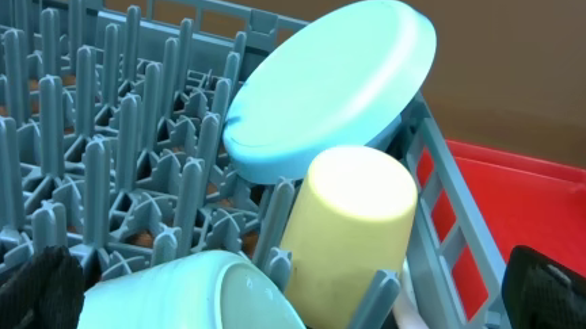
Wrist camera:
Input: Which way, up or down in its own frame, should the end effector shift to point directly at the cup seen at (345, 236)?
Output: down
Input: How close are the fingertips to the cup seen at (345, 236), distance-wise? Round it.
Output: 13 cm
